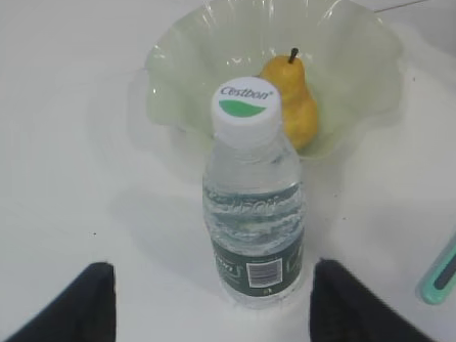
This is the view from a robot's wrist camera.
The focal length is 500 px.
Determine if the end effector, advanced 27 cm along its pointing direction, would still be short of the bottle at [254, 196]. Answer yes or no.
No
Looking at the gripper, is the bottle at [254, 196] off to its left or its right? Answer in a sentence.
The lateral correction needed for the bottle at [254, 196] is to the right.
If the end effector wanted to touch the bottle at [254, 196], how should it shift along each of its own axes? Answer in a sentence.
Using the gripper's own axes, the move from the fingertips to the bottle at [254, 196] is 2.3 cm to the right, 3.3 cm down and 12.9 cm forward.
